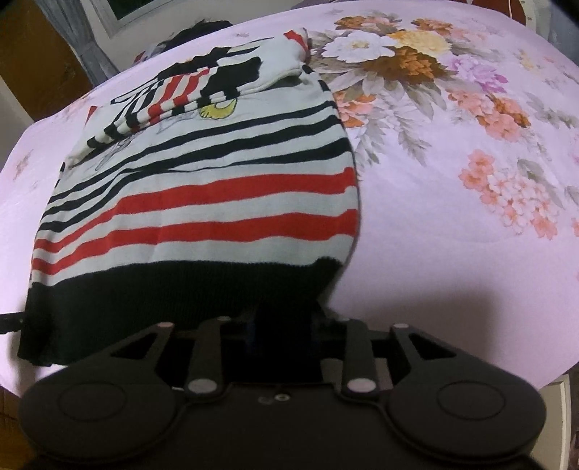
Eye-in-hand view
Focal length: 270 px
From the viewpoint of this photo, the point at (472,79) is twenty-four centimetres away.
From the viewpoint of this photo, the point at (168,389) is five centimetres away.
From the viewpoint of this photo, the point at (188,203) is twenty-one centimetres away.
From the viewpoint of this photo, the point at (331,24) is forty centimetres away.
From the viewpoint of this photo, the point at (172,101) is thirty centimetres away.
